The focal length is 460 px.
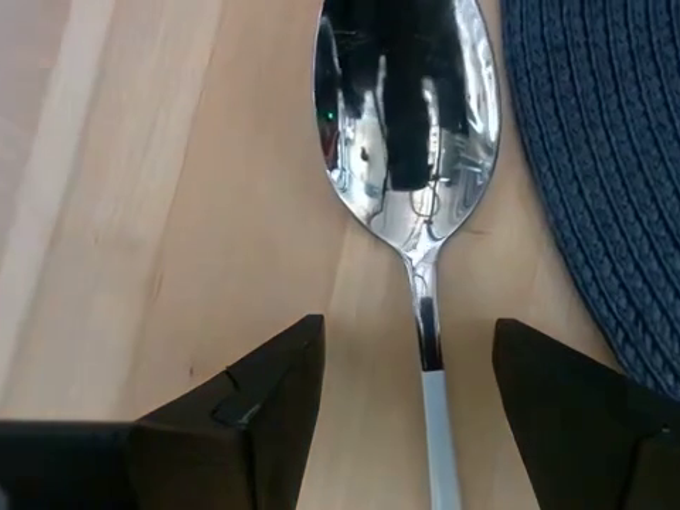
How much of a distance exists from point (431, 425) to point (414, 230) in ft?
0.156

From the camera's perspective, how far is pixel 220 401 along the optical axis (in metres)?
0.066

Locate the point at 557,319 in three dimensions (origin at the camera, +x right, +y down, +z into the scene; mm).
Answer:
(53, 16, 109)

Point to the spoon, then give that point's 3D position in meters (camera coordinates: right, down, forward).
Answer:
(408, 128), at (0.017, -0.031, 0.110)

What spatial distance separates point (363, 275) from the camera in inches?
4.76

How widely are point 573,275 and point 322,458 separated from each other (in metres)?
0.077

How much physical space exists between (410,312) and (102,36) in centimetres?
12.8

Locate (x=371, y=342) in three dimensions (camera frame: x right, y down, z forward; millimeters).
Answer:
(8, 22, 117)

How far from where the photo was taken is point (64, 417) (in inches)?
5.07

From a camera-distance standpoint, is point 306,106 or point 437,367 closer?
point 437,367

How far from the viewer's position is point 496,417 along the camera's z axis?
0.358 feet

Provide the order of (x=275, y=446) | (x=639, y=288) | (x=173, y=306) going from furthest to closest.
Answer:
(x=173, y=306)
(x=639, y=288)
(x=275, y=446)

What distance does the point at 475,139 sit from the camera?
109 mm

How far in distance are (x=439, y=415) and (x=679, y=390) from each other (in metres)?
0.055

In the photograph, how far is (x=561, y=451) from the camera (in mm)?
70

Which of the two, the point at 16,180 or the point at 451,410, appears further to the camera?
the point at 16,180

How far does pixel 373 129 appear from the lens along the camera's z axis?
112 millimetres

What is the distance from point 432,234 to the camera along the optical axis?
0.363 feet
